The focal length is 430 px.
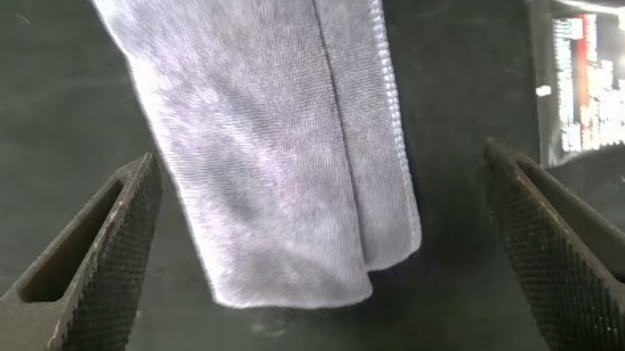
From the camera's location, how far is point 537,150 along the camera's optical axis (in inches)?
8.17

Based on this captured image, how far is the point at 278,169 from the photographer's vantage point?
178 millimetres

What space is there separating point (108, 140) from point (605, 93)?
0.713 ft

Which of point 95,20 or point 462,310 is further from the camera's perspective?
point 462,310

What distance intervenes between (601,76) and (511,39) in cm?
3.9

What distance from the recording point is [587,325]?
3.20 inches

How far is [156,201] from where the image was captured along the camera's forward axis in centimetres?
11.5

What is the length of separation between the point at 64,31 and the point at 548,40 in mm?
206

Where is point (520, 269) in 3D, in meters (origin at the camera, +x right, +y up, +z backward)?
(0.049, -0.022, -0.105)

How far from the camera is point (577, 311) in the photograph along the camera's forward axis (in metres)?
0.08

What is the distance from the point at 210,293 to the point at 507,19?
187 mm

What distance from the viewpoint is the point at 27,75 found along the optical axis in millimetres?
180

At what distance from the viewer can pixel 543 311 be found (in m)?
0.10

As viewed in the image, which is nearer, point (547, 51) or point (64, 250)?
point (64, 250)

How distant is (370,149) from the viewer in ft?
0.61

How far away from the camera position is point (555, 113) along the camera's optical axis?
0.20 meters

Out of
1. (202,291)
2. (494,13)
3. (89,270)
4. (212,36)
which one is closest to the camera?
(89,270)

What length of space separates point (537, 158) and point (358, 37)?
0.10m

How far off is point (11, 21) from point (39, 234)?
9.9cm

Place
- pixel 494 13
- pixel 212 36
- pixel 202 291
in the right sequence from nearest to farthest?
1. pixel 212 36
2. pixel 494 13
3. pixel 202 291

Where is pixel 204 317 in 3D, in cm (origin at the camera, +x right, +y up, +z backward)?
(-5.7, -7.4, -22.0)

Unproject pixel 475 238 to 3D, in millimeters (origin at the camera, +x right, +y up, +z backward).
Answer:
(80, -31, -217)
